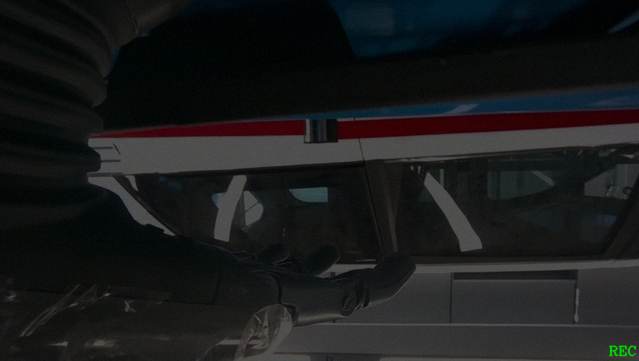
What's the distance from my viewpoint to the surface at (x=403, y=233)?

roughly 93.8 centimeters

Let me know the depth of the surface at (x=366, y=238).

roughly 94.7 centimeters

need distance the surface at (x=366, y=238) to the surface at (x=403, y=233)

roughly 10.7 centimeters

